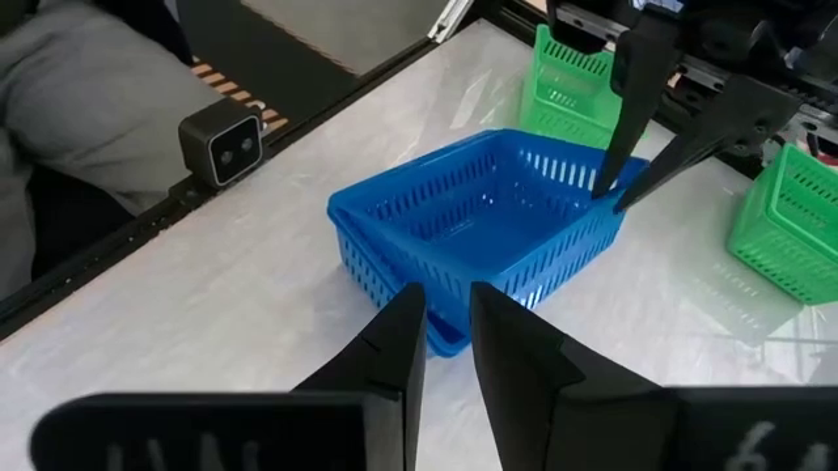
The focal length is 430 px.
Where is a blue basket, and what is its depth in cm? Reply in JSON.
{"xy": [481, 213], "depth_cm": 31.4}
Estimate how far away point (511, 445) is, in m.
0.08
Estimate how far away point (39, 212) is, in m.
0.53
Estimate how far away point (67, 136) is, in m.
0.54
